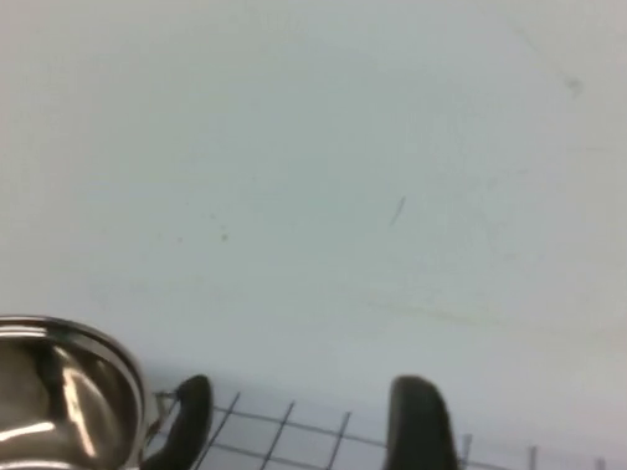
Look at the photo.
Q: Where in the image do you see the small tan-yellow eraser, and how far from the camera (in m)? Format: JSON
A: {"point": null, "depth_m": null}
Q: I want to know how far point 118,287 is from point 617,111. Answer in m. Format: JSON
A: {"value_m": 0.43}
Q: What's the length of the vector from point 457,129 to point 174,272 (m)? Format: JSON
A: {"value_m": 0.27}
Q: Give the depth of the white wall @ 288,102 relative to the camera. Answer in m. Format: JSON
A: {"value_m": 0.54}
